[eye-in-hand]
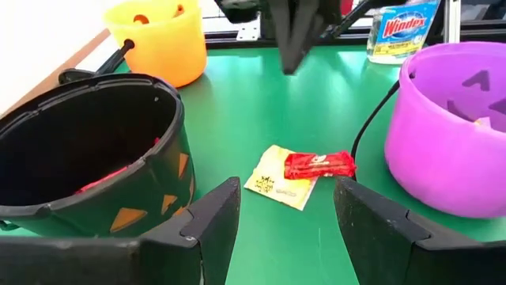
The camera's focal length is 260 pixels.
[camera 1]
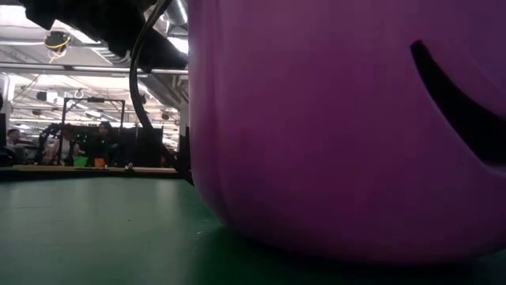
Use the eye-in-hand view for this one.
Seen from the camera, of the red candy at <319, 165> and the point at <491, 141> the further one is the red candy at <319, 165>.
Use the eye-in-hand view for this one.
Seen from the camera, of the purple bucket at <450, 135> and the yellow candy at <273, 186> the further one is the yellow candy.
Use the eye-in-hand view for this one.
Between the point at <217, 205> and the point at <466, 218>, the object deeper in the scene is the point at <466, 218>.
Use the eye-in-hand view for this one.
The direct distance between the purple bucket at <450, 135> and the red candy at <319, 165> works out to 14.6 centimetres.
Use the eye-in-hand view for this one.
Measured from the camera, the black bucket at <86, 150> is 30.5 centimetres away.
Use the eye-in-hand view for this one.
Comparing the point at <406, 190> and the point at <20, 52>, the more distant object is the point at <20, 52>.
